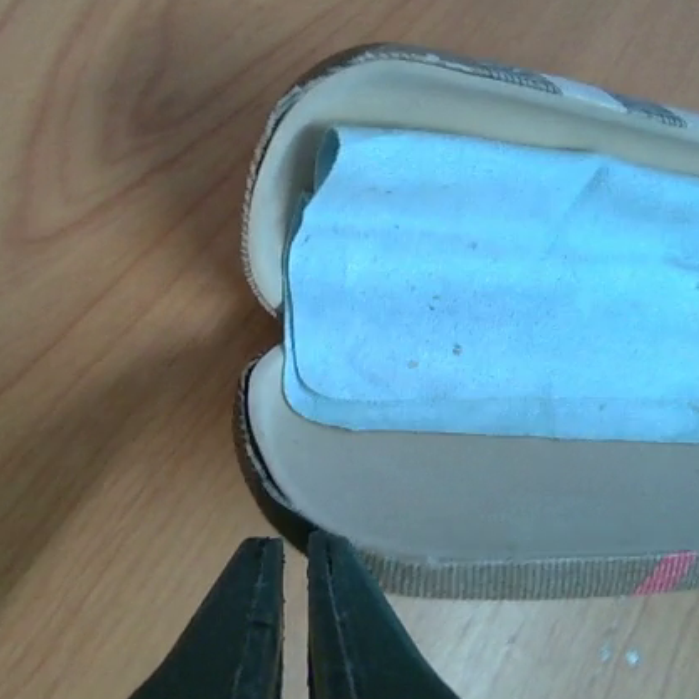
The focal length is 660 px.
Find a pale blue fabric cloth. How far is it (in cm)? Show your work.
Pixel: (480, 285)
Opposite edges: (541, 434), (557, 150)
Apparent size = sqrt((557 - 541)^2 + (434 - 150)^2) = 284 px
True size ≈ 6.4 cm
Distance from the camera = focal length * true size / apparent size = 660 * 6.4 / 284 = 14.9 cm
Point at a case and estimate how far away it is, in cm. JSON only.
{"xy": [450, 515], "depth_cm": 11.7}
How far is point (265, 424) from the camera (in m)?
0.119
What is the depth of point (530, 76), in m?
0.120
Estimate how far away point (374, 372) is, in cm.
14.1
